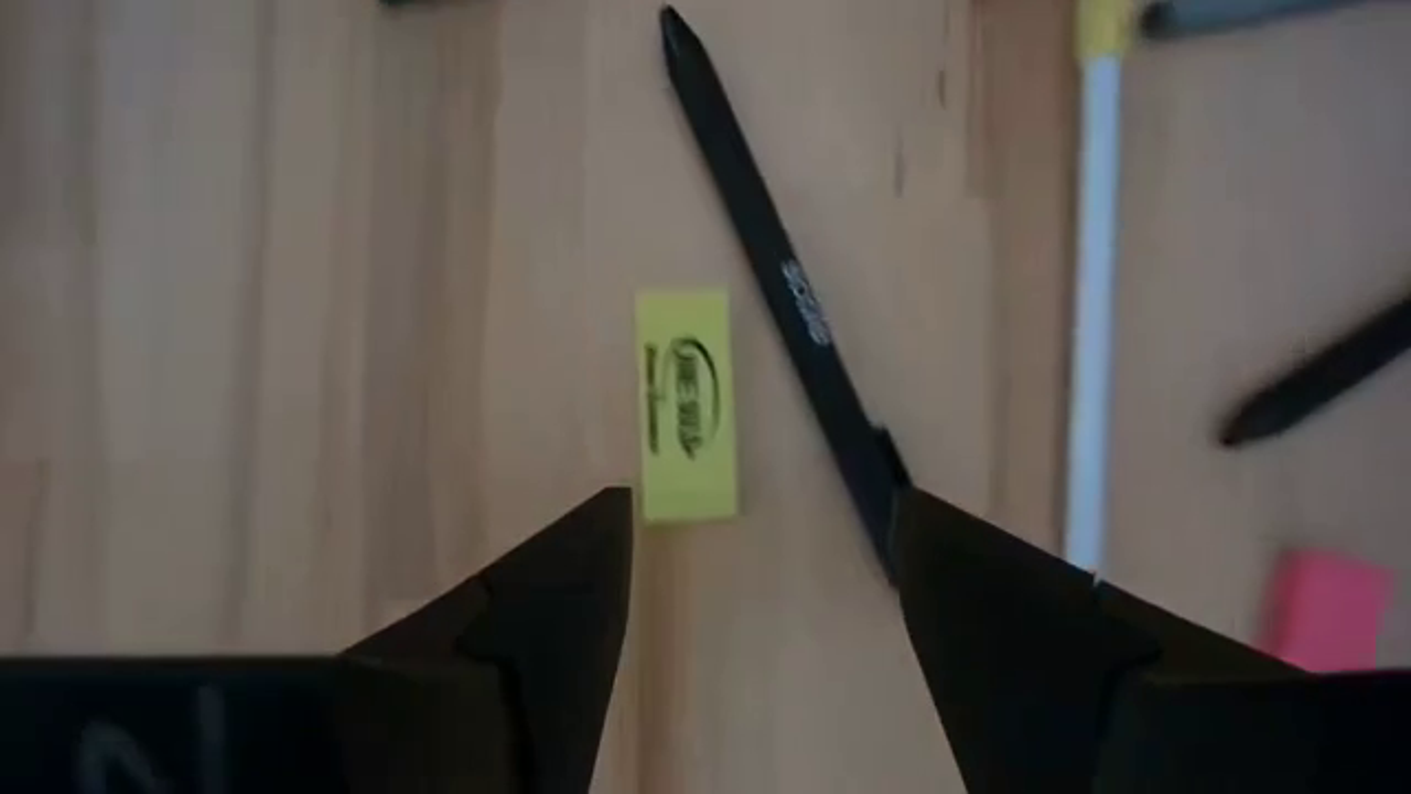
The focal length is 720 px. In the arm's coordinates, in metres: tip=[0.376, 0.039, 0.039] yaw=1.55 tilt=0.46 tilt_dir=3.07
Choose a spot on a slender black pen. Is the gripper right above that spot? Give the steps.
Slender black pen: at (785, 292)
Going straight down, the gripper lands at: (752, 515)
Error right in the image ~ 0.007 m
Error up in the image ~ 0.048 m
Image right, in the arm's axes = (cos(yaw), sin(yaw)) = (cos(1.55), sin(1.55)) = (0.021, 1.000)
Image up, in the arm's axes = (-sin(yaw), cos(yaw)) = (-1.000, 0.021)
Move = error right * image right + error up * image up = 0.007 * (0.021, 1.000) + 0.048 * (-1.000, 0.021) = (-0.048, 0.008) m
Target = tip + move = (0.376, 0.039) + (-0.048, 0.008) = (0.328, 0.047) m
Distance to move = sqrt((-0.048)**2 + 0.008**2) = 0.049 m
Lined up (within 0.02 m)? 0.049 >= 0.02, so no
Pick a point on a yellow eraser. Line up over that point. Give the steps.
Yellow eraser: at (686, 406)
Going straight down, the gripper lands at: (752, 515)
Error right in the image ~ -0.014 m
Error up in the image ~ 0.024 m
Image right, in the arm's axes = (cos(yaw), sin(yaw)) = (cos(1.55), sin(1.55)) = (0.021, 1.000)
Image up, in the arm's axes = (-sin(yaw), cos(yaw)) = (-1.000, 0.021)
Move = error right * image right + error up * image up = -0.014 * (0.021, 1.000) + 0.024 * (-1.000, 0.021) = (-0.024, -0.013) m
Target = tip + move = (0.376, 0.039) + (-0.024, -0.013) = (0.352, 0.026) m
Distance to move = sqrt((-0.024)**2 + (-0.013)**2) = 0.027 m
Lined up already (within 0.02 m)? 0.027 >= 0.02, so no
